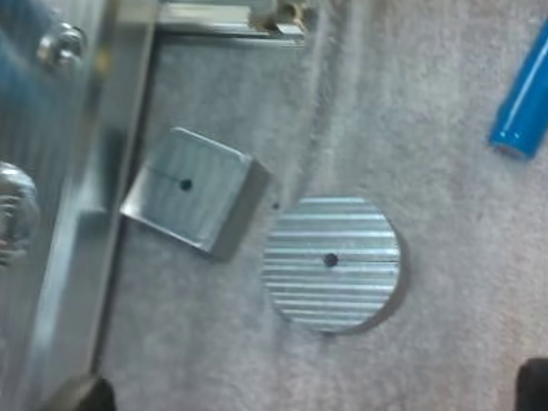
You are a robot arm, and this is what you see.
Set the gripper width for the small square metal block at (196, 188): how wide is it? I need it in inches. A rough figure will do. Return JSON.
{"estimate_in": 2}
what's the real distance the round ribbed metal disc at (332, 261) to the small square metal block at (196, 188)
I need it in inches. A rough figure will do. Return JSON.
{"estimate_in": 2}
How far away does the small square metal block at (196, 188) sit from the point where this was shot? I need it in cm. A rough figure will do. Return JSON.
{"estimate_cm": 32}
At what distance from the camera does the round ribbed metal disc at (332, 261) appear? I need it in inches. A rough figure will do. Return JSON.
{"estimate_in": 12}
